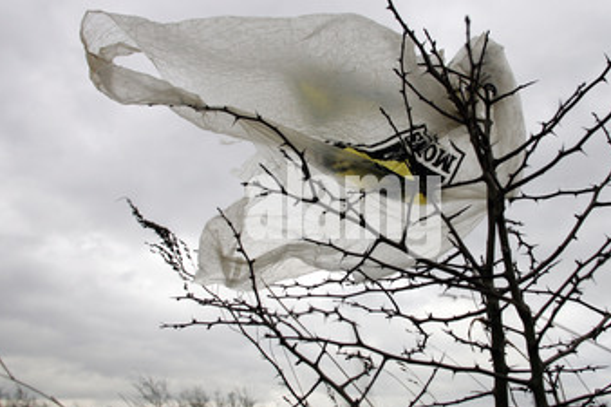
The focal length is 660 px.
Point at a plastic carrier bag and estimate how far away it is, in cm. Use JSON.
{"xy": [317, 138], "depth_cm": 69.7}
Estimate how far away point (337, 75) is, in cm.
69.5
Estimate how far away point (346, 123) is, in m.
0.709
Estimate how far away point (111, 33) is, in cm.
65.7
